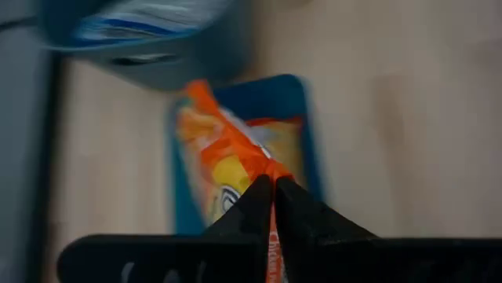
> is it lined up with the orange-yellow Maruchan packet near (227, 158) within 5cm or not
Yep.
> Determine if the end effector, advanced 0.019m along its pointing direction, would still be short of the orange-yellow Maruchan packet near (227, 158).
Yep.
